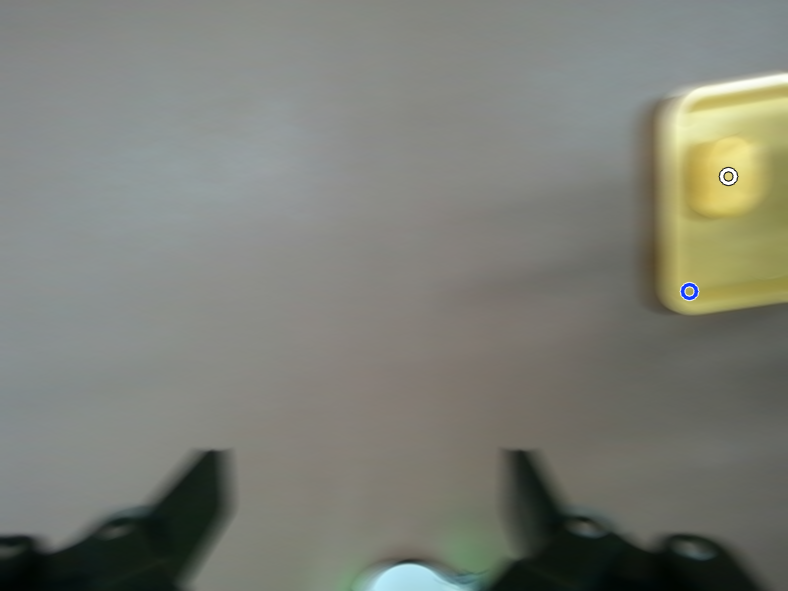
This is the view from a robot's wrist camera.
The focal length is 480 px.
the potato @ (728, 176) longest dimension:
0.090 m
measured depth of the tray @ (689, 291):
0.594 m
